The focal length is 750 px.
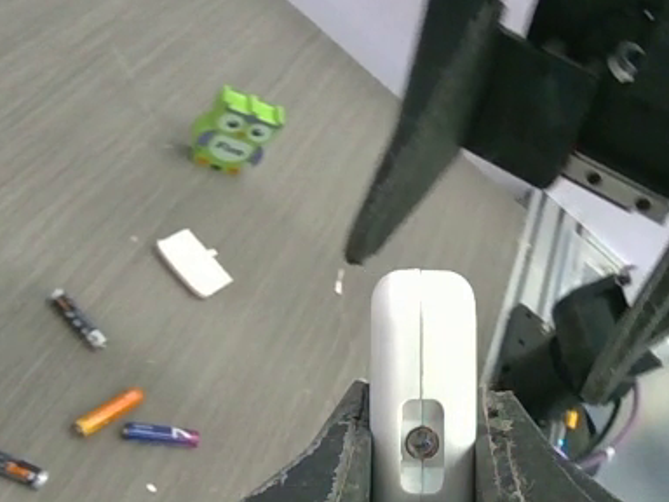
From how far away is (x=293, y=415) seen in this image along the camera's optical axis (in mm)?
526

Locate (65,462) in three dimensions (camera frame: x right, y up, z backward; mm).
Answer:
(-145, -117, -431)

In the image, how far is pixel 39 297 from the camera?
47.8 centimetres

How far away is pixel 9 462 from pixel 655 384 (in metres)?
0.658

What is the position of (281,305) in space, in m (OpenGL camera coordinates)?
(-0.038, -0.042, -0.575)

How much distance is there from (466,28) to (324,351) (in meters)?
0.379

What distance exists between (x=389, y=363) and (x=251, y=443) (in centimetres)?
40.0

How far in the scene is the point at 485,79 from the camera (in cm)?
25.6

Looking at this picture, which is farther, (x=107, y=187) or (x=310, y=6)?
(x=310, y=6)

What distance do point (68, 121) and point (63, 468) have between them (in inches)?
9.96

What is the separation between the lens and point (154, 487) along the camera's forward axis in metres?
0.447

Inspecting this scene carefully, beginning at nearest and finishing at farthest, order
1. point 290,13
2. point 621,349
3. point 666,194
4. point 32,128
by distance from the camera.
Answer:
point 621,349, point 666,194, point 32,128, point 290,13

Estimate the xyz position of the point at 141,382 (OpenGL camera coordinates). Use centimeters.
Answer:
(-11.6, -8.2, -48.2)

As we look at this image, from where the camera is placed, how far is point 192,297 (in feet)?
1.764

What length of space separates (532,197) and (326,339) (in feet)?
1.301

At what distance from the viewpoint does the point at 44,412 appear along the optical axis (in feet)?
1.446

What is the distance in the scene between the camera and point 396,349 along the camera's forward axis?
11.7 centimetres

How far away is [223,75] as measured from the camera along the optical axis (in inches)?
26.92

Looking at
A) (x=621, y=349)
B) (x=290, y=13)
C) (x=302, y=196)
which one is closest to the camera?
(x=621, y=349)

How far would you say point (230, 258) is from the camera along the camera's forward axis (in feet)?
1.886

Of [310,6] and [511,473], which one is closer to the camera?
[511,473]

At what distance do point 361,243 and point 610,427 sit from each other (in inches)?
22.48

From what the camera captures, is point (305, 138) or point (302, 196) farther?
point (305, 138)
